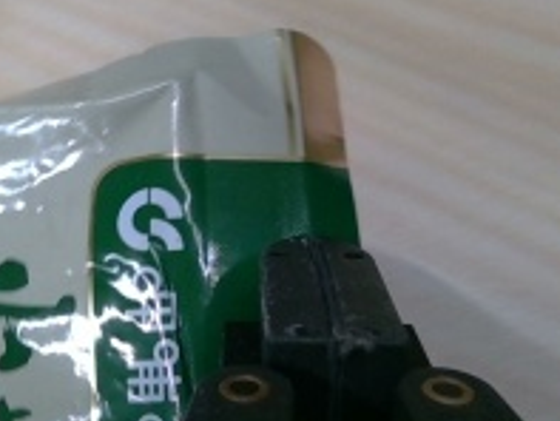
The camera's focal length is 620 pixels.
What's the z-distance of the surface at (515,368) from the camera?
0.110 metres

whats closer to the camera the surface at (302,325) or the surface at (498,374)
the surface at (302,325)

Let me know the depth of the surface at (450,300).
0.113 metres

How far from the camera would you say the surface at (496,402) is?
0.069 metres

